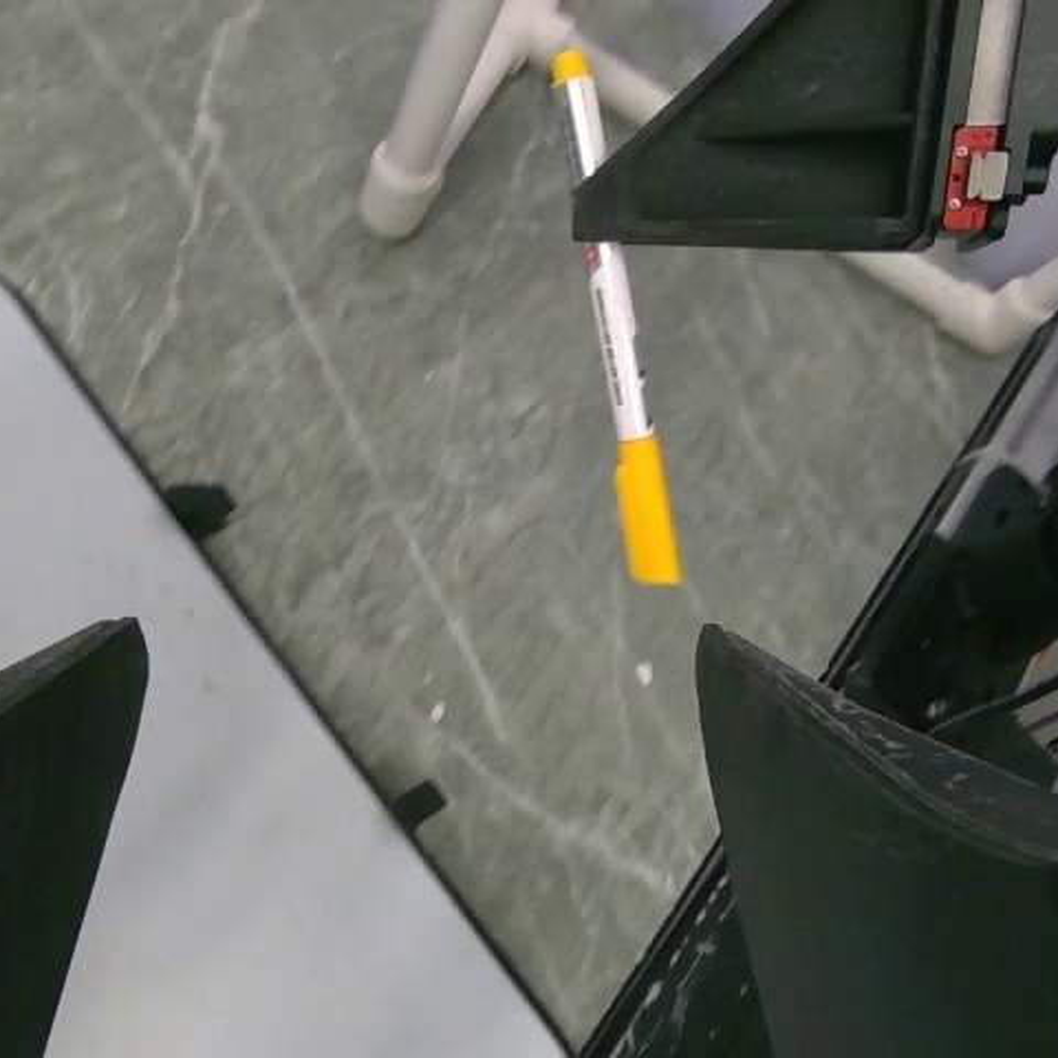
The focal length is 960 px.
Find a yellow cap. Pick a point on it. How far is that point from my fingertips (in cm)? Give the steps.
Where the fingertips would meet: at (416, 647), depth ≈ 14.9 cm
Yellow cap: at (642, 501), depth ≈ 24.9 cm
Forward = object depth − fingertip depth = 24.9 − 14.9 = 10.0 cm
Right of the fingertips ≈ 5.5 cm
Down from the fingertips ≈ -2.6 cm
Total distance = √(forward² + right² + down²) = √(10.0² + 5.5² + (-2.6)²) = 11.7 cm
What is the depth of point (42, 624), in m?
0.31
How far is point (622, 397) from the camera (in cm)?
24.8
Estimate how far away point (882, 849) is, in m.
0.08
